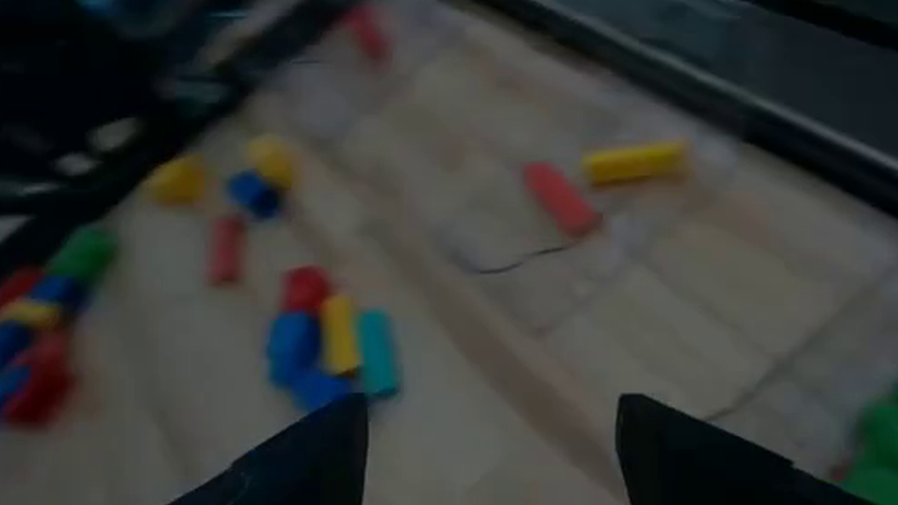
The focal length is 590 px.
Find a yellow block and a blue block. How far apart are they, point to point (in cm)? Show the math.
Yellow block: at (630, 161), depth ≈ 45.1 cm
Blue block: at (248, 189), depth ≈ 59.0 cm
Difference in the image plane ≈ 34.0 cm
Depth difference = 59.0 - 45.1 = 13.9 cm
Distance = √(difference in the image plane² + depth difference²) = √(34.0² + 13.9²) = 36.7 cm
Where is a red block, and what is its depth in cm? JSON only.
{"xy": [574, 216], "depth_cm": 45.5}
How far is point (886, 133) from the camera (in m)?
0.40
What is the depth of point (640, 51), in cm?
50.9
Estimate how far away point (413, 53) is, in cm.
65.2
